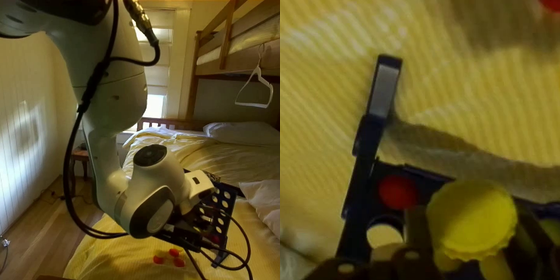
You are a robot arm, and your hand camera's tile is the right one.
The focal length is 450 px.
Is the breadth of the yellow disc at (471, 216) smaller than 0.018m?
no
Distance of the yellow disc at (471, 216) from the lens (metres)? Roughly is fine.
0.15m
